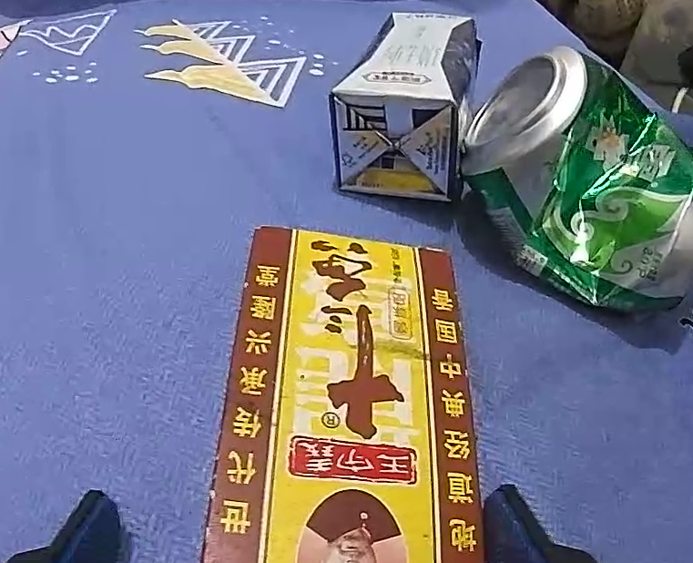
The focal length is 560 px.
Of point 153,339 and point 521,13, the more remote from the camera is point 521,13.
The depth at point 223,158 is 22.6 centimeters.
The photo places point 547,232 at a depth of 19.1 centimeters.
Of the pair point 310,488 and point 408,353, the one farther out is point 408,353.
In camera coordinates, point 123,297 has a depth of 16.4 centimeters.
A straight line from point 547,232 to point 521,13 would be 39.6 centimeters long.
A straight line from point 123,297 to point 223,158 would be 8.6 centimeters long.
